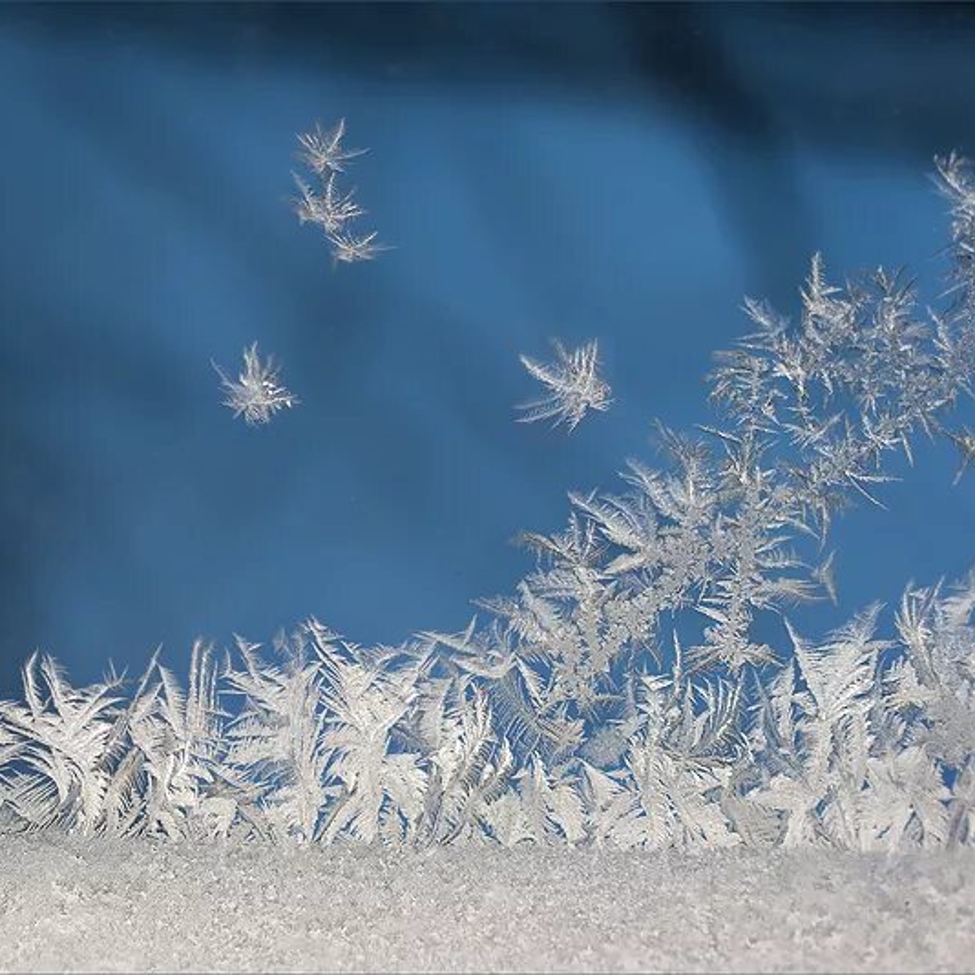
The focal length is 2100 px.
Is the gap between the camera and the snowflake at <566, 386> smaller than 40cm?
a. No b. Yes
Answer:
b
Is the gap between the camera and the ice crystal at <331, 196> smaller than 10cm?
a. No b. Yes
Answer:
a
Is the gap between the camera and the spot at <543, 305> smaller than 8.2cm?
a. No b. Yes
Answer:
a
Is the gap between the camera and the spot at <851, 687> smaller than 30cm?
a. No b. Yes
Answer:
b
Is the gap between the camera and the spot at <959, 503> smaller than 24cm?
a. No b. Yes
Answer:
b
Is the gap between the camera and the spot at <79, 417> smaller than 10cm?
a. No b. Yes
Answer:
a
